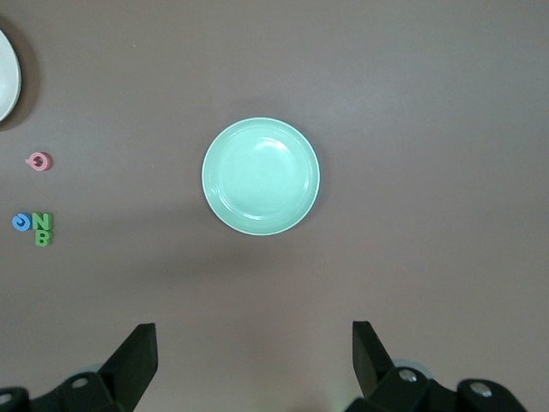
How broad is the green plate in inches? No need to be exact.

8 inches

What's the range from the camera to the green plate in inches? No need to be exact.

23 inches

